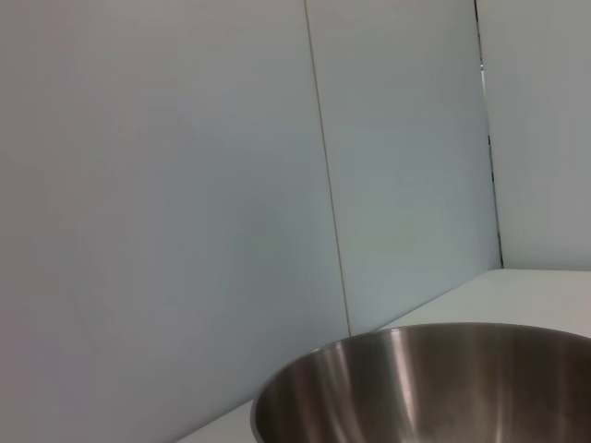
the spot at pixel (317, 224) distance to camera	62.9 cm
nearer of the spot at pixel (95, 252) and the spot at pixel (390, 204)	The spot at pixel (95, 252)
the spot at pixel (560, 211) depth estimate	83.4 cm
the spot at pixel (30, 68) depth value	41.6 cm
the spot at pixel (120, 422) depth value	46.1 cm
